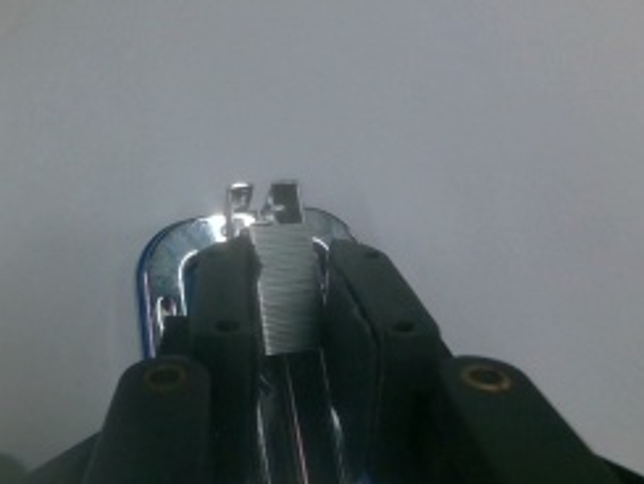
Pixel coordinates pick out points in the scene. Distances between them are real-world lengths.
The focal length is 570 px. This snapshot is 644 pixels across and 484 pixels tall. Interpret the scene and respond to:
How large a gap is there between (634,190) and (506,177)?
39mm

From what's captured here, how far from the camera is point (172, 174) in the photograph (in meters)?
0.154

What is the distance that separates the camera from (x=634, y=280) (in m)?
0.170

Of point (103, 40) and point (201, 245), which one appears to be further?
point (103, 40)

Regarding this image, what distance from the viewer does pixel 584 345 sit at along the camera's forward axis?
160 millimetres

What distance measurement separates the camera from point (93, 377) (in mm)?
131

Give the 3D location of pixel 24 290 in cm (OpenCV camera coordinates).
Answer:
(-7.5, 1.2, 13.5)

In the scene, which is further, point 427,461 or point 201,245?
point 201,245

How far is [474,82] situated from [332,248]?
4.30 inches

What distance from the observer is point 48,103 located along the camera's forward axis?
155 millimetres

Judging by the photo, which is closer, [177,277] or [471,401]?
[471,401]

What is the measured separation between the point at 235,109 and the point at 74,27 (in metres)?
0.056

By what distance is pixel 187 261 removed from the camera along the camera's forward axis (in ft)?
0.389

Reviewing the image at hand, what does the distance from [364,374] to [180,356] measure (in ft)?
0.081

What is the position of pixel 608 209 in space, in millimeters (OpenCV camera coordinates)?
(81, -9, 177)

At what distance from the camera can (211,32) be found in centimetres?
17.4

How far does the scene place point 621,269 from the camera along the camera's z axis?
0.559 feet

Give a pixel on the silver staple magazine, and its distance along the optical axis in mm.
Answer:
(282,288), 96 mm
